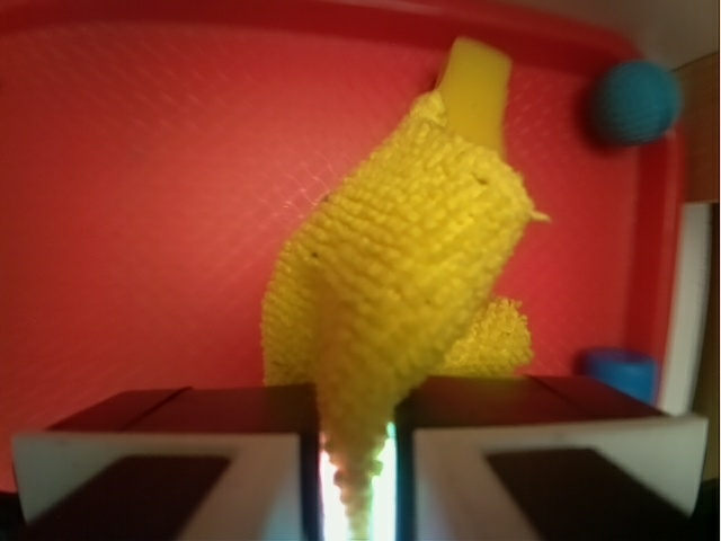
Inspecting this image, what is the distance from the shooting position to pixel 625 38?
0.560ft

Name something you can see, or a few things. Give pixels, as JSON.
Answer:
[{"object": "woven yellow cloth", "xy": [394, 306]}]

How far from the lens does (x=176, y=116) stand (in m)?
0.163

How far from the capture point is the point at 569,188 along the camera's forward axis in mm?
191

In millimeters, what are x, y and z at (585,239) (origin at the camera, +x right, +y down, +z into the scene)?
(131, -20, 194)

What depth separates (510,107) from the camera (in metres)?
0.183

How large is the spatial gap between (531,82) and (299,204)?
0.442 feet

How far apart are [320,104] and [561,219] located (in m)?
0.137

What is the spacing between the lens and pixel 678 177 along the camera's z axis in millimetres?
178

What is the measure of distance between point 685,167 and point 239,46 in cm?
23.8

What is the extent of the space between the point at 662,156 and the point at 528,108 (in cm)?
7.6

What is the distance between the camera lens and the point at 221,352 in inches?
6.82

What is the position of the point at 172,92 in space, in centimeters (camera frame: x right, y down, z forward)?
(-7.6, -8.2, 16.2)

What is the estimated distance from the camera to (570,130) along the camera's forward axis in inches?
7.43

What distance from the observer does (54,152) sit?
0.514 feet
